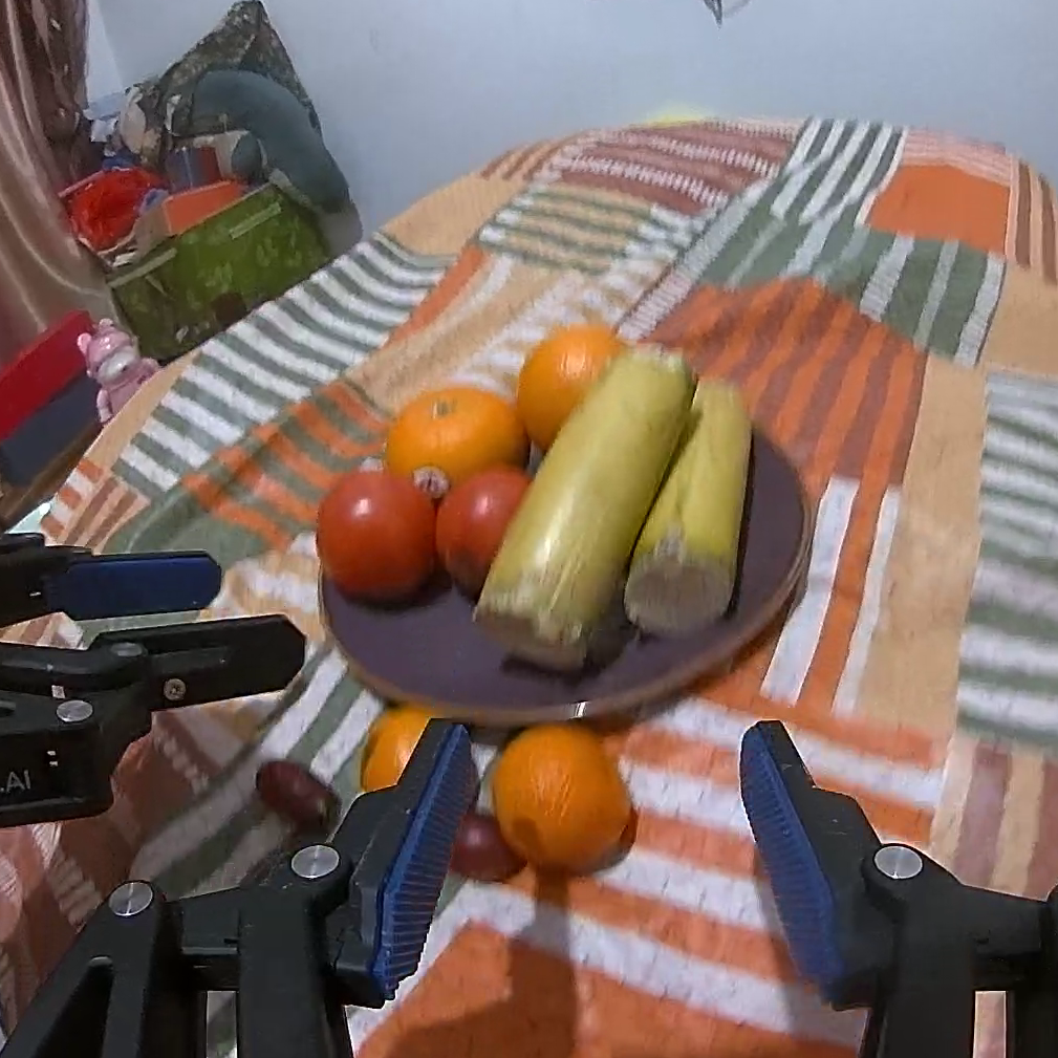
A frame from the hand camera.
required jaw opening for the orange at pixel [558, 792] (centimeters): 3.3
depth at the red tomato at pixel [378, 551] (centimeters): 22.0
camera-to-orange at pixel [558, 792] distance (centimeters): 15.2
